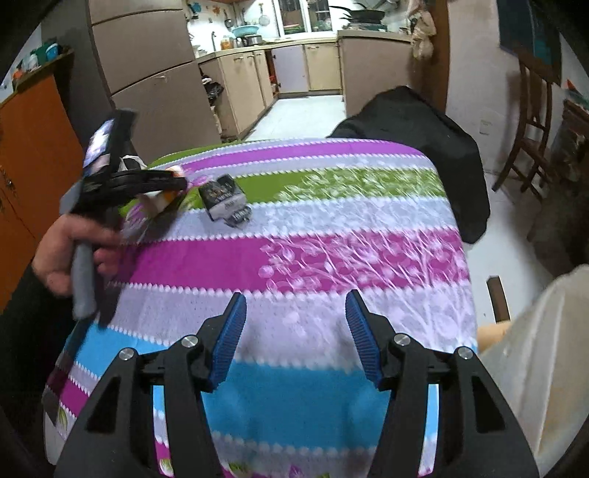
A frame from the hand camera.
I wonder if point (x=286, y=273) is further away from the camera than point (x=136, y=109).
no

What's the camera depth reading for point (x=457, y=252) in cm? Just the number.
17.5

Please report the distance between the lens and point (x=229, y=72). I need it in cm. Just the number.
125.3

Quick one: depth of point (x=384, y=157) in cm? Just the number.
29.1

Any idea how far point (x=286, y=273) is from point (x=384, y=157) in cm? Just the number.
22.6

Check: point (x=156, y=324) nearer than 6.9 cm to camera?
no

Range to point (x=110, y=182) in cm? Just the number.
14.0

